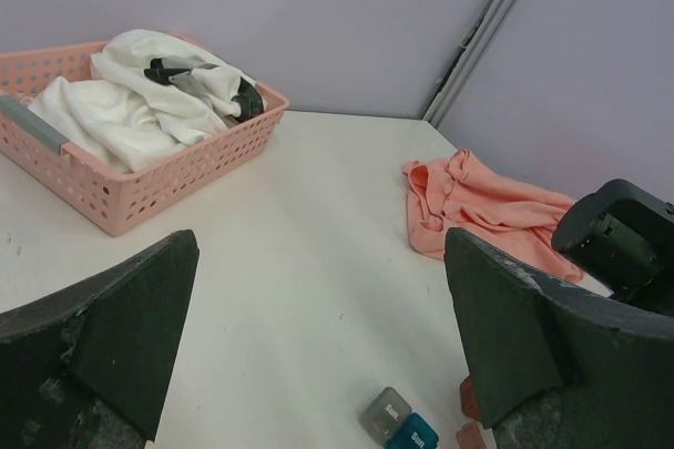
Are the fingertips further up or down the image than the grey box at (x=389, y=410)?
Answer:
Up
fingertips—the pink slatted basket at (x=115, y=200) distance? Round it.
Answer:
Approximately 29cm
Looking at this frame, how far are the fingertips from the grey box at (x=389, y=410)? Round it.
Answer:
Approximately 27cm
